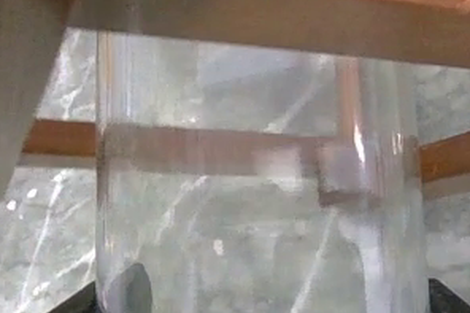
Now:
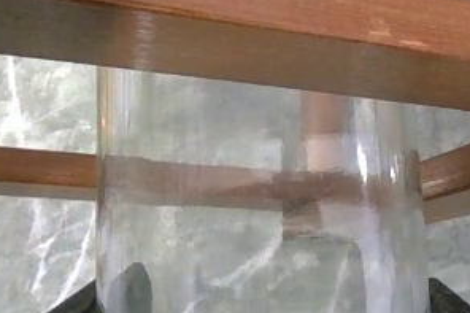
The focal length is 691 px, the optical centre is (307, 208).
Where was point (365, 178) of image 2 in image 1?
moved
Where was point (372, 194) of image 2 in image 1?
moved
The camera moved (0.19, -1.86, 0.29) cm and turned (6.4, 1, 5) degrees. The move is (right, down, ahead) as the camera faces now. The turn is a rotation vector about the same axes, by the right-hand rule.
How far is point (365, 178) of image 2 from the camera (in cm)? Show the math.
Match in image 1: it moved, so can't triangulate
Depth: about 10.7 cm
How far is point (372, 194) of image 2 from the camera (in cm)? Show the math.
Match in image 1: it moved, so can't triangulate
Depth: about 10.8 cm
